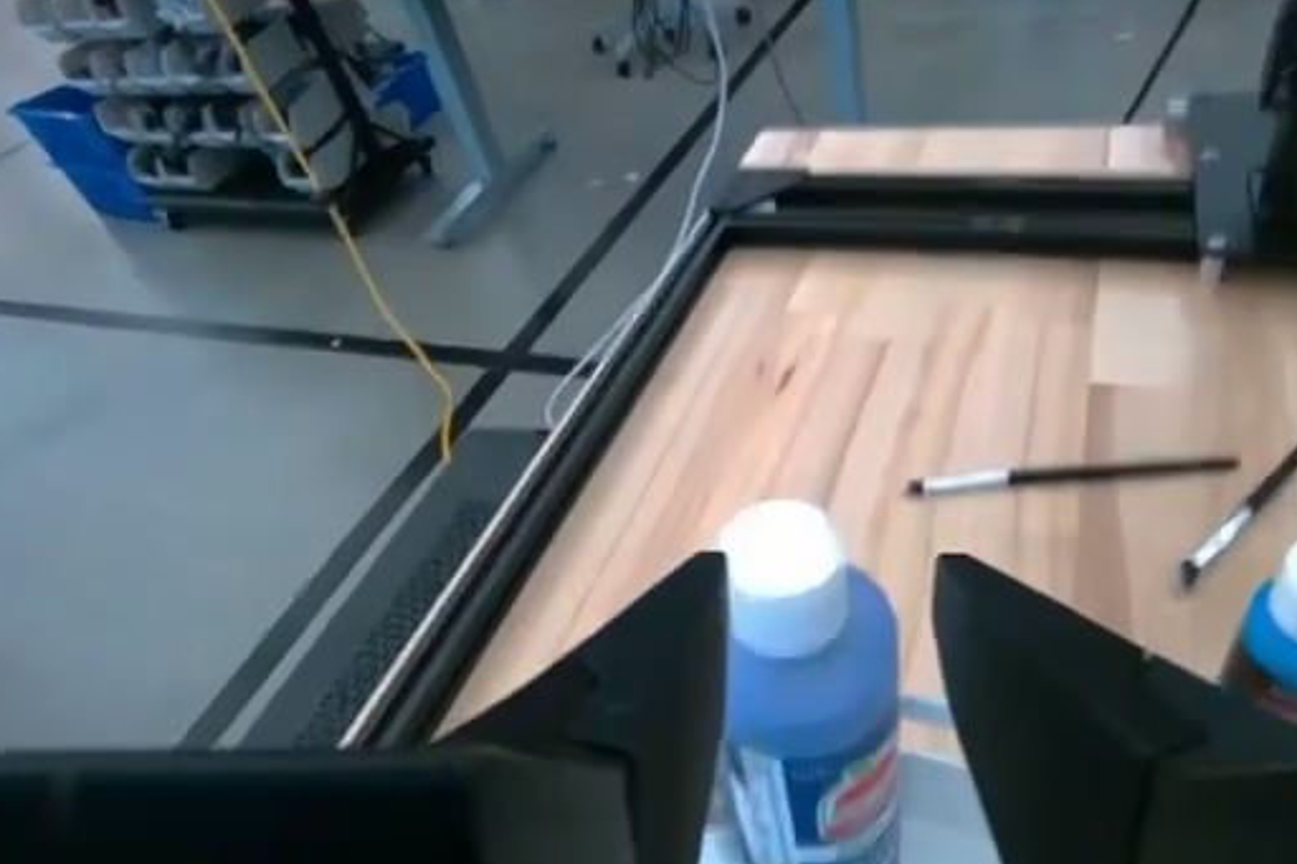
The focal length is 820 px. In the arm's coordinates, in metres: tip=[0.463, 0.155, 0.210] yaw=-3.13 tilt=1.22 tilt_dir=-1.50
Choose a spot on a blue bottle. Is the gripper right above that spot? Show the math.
Blue bottle: at (806, 713)
Where the gripper would land: below the image
Offset right in the image ≈ -0.014 m
Offset up in the image ≈ 0.028 m
Image right, in the arm's axes = (cos(yaw), sin(yaw)) = (cos(-3.13), sin(-3.13)) = (-1.000, -0.012)
Image up, in the arm's axes = (-sin(yaw), cos(yaw)) = (0.012, -1.000)
Move = offset right × image right + offset up × image up = -0.014 × (-1.000, -0.012) + 0.028 × (0.012, -1.000) = (0.014, -0.028) m
Target = tip + move = (0.463, 0.155) + (0.014, -0.028) = (0.477, 0.127) m
Length of the move = √(0.014² + (-0.028)²) = 0.031 m
Lined up (within 0.02 m)? 0.031 ≥ 0.02, so no
